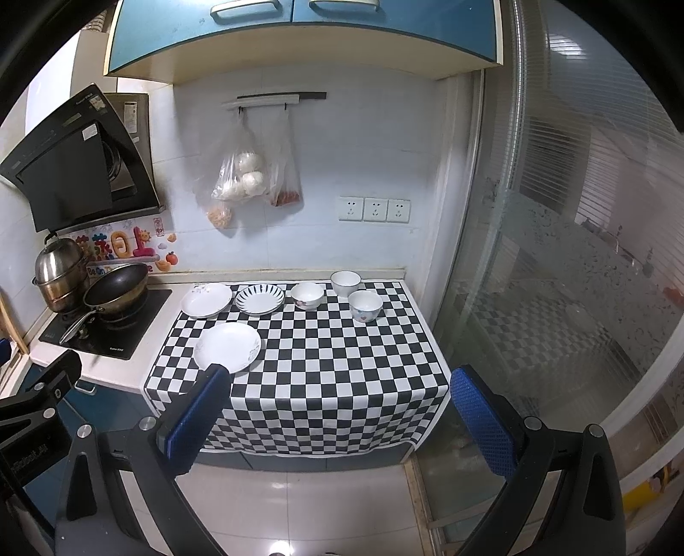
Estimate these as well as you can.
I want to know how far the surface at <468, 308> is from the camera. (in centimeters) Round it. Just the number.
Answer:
81
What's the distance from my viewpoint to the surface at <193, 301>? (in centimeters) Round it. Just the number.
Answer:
90
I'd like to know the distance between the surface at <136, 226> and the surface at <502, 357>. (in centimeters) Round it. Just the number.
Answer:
142
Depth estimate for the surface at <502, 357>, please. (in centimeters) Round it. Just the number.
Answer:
63
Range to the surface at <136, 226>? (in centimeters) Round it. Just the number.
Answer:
85
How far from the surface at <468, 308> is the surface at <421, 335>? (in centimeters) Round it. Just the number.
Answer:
19
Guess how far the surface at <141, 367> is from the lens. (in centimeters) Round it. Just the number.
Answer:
62
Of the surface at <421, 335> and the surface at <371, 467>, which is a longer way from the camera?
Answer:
surface at <371, 467>
